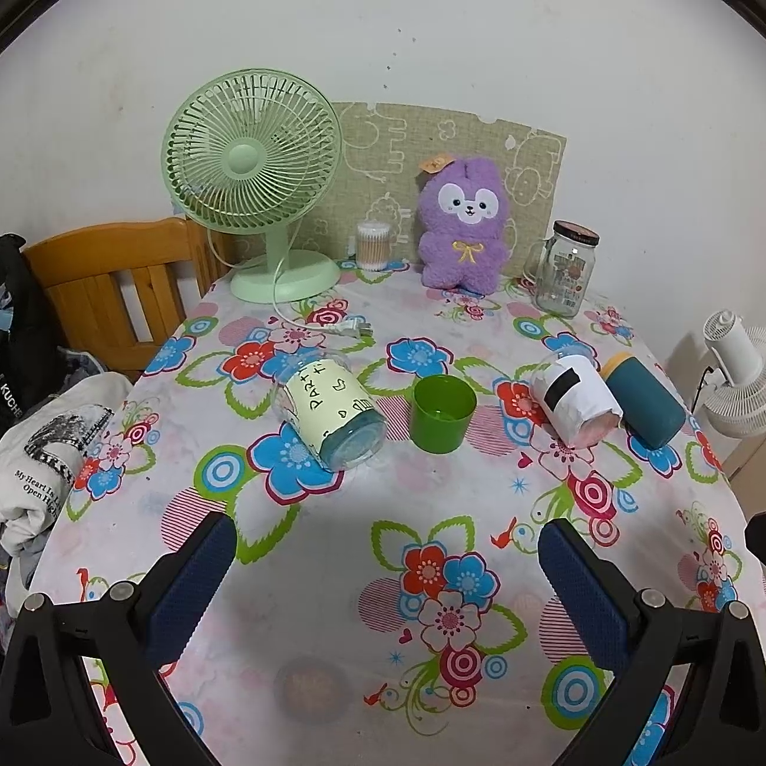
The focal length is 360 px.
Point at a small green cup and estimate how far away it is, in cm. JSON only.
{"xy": [442, 400], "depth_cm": 31.8}
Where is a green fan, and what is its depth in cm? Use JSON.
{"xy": [252, 147], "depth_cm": 29.4}
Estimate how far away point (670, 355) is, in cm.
70.1
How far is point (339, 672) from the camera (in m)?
0.178
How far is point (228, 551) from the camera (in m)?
0.102
